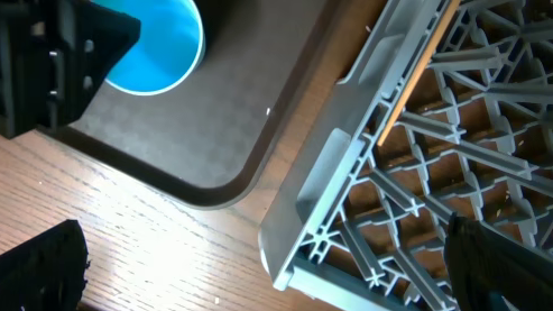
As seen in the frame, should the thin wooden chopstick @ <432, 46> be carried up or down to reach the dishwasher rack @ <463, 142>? Down
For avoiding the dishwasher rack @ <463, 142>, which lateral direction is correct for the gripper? Left
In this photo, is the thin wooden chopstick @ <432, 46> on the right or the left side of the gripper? Right
